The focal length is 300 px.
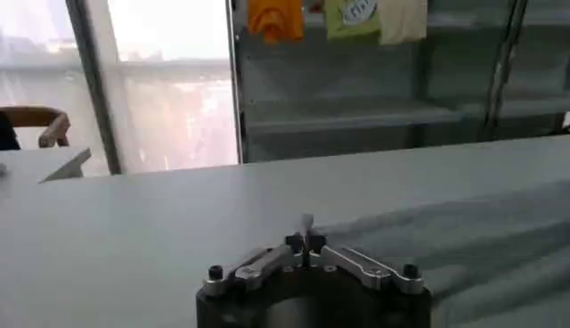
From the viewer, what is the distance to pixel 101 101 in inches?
59.92

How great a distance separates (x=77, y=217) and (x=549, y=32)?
2.241 metres

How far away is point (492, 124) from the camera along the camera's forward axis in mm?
1143

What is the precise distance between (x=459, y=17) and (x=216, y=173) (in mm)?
1130

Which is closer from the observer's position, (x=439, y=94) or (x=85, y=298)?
(x=85, y=298)

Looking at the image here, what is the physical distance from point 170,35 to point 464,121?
1431 mm

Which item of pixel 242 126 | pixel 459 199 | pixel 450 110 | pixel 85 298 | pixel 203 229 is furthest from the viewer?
pixel 450 110

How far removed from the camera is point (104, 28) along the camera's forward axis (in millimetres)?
1421

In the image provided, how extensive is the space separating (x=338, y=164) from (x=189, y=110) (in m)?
1.270

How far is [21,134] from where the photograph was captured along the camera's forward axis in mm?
1496

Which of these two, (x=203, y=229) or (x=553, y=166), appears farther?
(x=553, y=166)

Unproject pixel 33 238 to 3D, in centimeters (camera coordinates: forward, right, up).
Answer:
(34.0, -29.5, -8.2)

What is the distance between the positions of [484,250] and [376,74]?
1337mm

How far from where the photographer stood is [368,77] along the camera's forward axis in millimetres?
1487

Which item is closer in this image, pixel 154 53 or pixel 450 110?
pixel 450 110

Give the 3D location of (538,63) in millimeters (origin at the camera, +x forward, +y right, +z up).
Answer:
(1646, 1424, 586)

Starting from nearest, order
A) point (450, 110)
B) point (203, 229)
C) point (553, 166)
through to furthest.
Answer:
1. point (203, 229)
2. point (553, 166)
3. point (450, 110)

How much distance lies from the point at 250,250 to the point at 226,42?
1409 millimetres

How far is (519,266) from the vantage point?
0.275 metres

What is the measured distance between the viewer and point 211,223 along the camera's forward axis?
0.362m

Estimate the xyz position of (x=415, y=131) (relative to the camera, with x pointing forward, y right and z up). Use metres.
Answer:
(1.574, 0.696, 0.195)

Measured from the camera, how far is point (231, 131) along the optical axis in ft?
5.447

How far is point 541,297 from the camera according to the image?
245 millimetres
